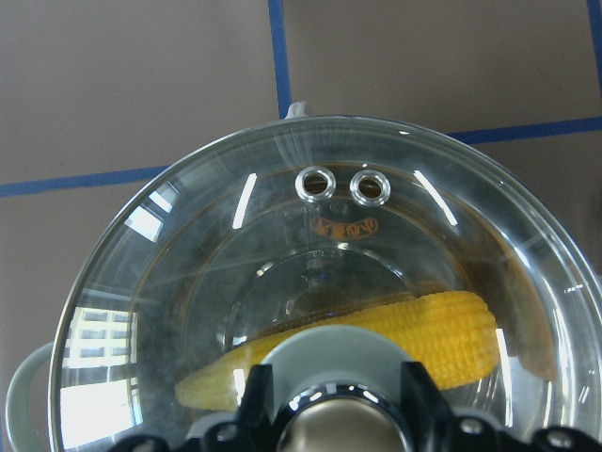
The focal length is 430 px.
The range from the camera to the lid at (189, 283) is 0.248 m.
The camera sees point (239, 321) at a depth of 0.280 m.
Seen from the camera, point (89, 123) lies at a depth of 0.332 m.
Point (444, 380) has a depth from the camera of 0.224 m.
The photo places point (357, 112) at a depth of 0.326 m.
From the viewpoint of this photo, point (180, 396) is 0.239 m away.
